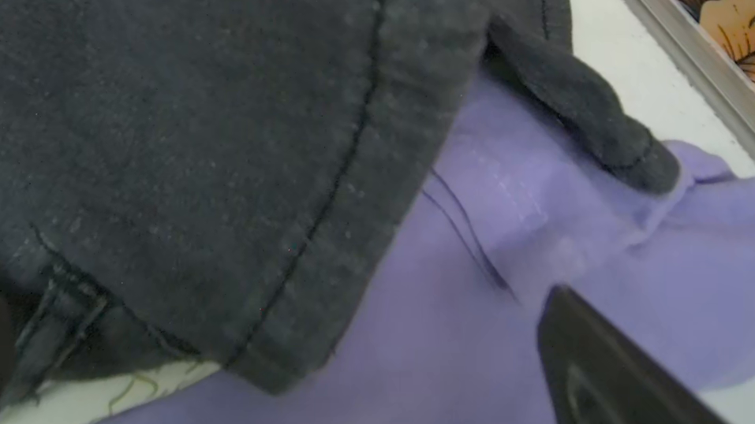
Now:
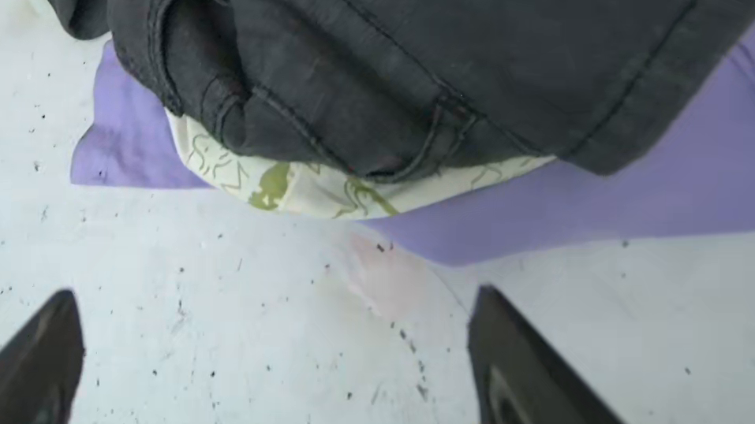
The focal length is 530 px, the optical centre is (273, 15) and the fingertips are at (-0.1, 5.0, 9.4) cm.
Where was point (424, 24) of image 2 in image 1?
[19, 150]
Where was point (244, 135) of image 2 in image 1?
out of view
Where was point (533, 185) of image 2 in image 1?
[193, 406]
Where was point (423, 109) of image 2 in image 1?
[25, 288]
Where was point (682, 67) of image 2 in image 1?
[352, 241]
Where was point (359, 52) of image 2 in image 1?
out of view
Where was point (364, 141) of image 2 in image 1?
out of view
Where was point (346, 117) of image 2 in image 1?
out of view
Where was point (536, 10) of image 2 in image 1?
[184, 141]
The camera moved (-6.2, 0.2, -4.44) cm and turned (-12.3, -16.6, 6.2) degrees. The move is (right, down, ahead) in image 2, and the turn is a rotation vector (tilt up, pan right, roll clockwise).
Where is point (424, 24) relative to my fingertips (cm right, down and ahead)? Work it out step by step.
Match in image 1: (19, 150)
Lens distortion: small
Corrected for the turn = (19, 150) rotated by (12.3, 16.6, -6.2) degrees = (202, 42)
Disparity in x = 202 - 424 = -222 px
Pixels from centre = 202 - 273 = -71 px
Depth = (focal length × move right - pixels from centre × move ahead) / disparity = (530 × (-6.2) - (-71) × (-4.44)) / (-222) = (-3286 - 315.24) / (-222) = -3601.24 / (-222) = 16.2 cm
Right of the camera = (x - centre x) × depth / focal length = (424 - 273) × 16.2 / 530 = 4.6 cm
Down from the camera = (y - centre y) × depth / focal length = (24 - 15) × 16.2 / 530 = 0.3 cm
From the fingertips = (right, down, depth) - fingertips = (4.6, 0.3, 16.2) - (-0.1, 5.0, 9.4) = (4.7, -4.7, 6.8) cm
Between the fingers? no
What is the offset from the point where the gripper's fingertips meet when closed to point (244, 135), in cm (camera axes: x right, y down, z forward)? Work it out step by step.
Match in image 1: out of view, so can't triangulate
Depth by eye ≈ 16.1 cm
Right of the camera ≈ -0.9 cm
Down from the camera ≈ 3.4 cm
From the fingertips = (right, down, depth) - fingertips = (-0.9, 3.4, 16.1) - (-0.1, 5.0, 9.4) = (-0.8, -1.6, 6.7) cm
Between the fingers? no
